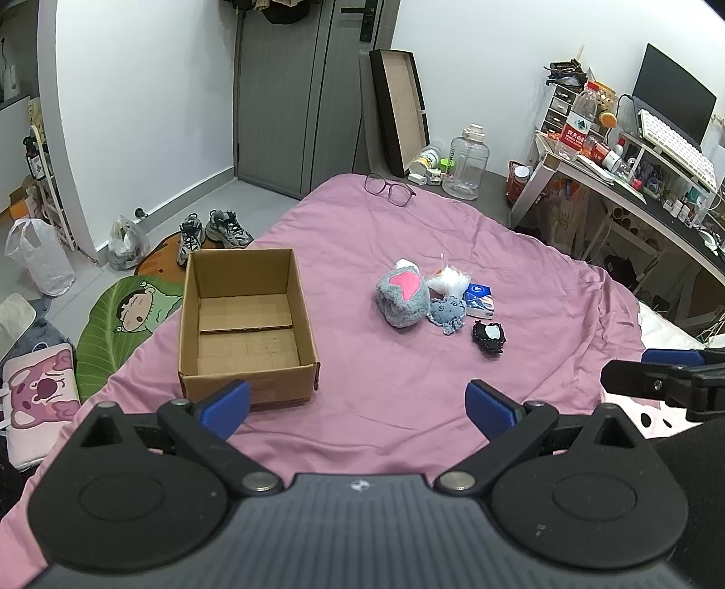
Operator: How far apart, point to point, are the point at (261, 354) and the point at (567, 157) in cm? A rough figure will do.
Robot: ~81 cm
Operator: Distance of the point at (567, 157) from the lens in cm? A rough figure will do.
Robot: ~67 cm
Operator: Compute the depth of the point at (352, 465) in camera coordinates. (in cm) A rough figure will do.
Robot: ~36 cm
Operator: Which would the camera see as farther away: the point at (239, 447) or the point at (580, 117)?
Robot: the point at (580, 117)
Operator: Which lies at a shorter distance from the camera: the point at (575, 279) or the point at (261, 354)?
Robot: the point at (261, 354)
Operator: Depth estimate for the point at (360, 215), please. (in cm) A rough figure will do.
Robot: ~73 cm
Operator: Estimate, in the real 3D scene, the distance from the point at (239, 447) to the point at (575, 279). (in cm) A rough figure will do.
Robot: ~77 cm
